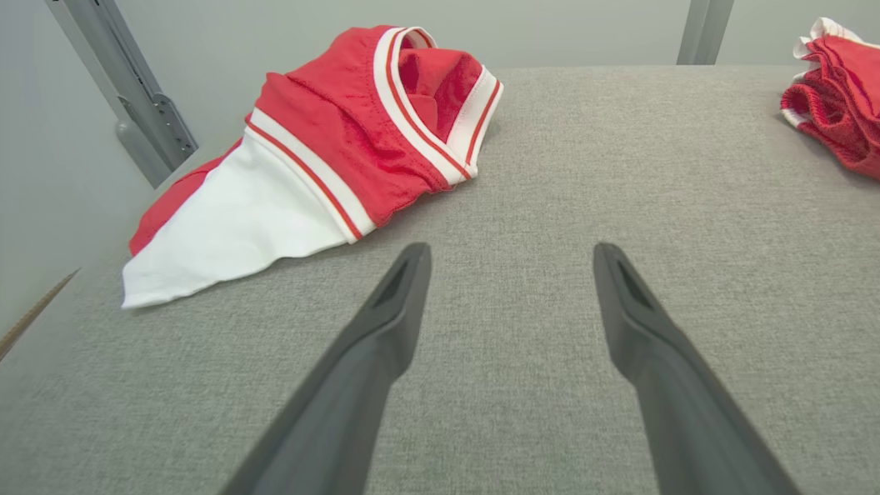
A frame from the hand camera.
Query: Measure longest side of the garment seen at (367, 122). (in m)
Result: 0.240
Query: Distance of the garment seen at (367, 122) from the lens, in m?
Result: 0.241
